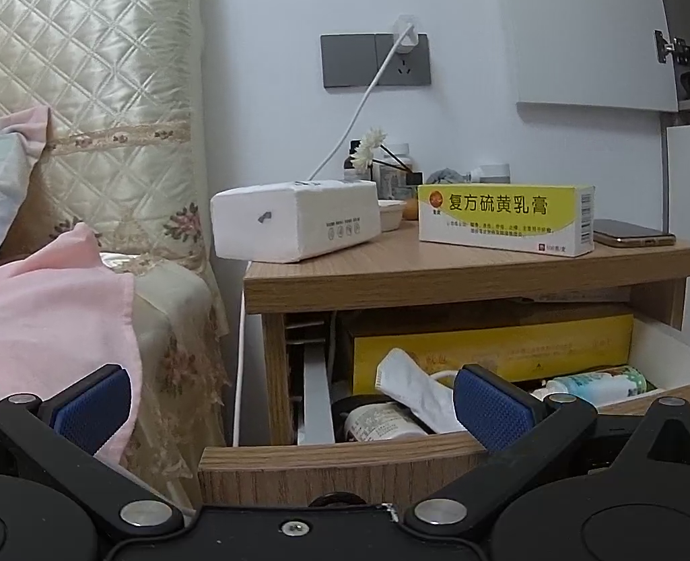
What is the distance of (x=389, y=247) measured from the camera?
16.72 inches

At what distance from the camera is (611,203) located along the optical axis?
79.3 centimetres

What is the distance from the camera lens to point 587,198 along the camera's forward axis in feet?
1.110

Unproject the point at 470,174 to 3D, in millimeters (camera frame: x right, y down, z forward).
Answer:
(191, -158, 733)

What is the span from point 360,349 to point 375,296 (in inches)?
1.99

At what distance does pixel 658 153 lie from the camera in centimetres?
78.0

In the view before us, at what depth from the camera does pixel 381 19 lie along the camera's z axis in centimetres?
70.5

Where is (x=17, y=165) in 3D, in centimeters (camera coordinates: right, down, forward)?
(-40.2, -13.8, 51.3)

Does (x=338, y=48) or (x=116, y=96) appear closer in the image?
(x=116, y=96)

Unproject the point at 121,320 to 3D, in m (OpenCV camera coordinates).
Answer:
(-0.169, 0.033, 0.355)

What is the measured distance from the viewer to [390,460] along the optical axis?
0.161m

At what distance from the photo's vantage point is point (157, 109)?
59.1 cm

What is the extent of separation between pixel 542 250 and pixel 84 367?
0.327 m

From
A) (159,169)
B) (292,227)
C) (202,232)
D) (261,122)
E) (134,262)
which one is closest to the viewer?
(292,227)

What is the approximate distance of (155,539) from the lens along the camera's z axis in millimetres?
55

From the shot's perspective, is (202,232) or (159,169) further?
(202,232)

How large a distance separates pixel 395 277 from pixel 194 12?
0.552 metres

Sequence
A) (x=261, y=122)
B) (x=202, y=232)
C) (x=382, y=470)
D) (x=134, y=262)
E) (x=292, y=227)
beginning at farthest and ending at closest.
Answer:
(x=261, y=122)
(x=202, y=232)
(x=134, y=262)
(x=292, y=227)
(x=382, y=470)

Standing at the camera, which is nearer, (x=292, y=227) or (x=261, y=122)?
(x=292, y=227)

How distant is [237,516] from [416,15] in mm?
796

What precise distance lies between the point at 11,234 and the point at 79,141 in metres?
0.163

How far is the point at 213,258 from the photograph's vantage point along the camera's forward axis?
72.7cm

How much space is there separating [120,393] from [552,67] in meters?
0.811
